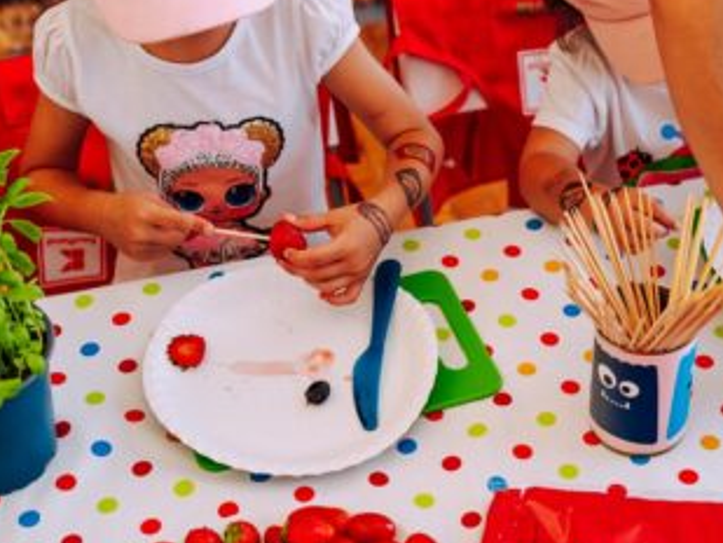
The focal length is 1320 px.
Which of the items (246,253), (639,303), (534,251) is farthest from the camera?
(246,253)

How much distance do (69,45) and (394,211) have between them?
459 mm

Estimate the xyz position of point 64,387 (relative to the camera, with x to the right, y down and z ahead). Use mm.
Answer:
(-287, 112, 1319)

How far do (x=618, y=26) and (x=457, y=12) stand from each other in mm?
290

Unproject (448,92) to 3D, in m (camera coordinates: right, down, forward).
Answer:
(0.12, -0.25, 1.81)

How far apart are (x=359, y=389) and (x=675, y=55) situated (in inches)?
17.3

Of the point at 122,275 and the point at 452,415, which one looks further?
the point at 122,275

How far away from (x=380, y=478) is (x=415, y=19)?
2.66 feet

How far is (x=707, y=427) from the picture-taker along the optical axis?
1.21m

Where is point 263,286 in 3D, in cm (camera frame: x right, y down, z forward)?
(-10, 2, 141)

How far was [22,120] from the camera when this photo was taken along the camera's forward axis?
1758mm

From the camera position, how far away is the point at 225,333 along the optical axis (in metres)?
1.35

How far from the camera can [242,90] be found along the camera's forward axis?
1.67 metres

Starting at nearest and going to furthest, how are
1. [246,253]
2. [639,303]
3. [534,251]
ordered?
[639,303] < [534,251] < [246,253]

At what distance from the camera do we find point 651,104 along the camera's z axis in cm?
170

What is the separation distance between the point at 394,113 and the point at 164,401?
567mm

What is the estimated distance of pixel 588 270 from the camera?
3.70 ft

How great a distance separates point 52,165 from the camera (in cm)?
168

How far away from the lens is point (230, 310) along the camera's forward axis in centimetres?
138

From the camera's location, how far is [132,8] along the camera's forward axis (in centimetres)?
142

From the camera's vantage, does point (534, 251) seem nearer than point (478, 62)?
Yes

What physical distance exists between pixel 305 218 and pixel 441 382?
0.24 meters

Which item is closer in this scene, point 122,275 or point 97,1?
point 97,1
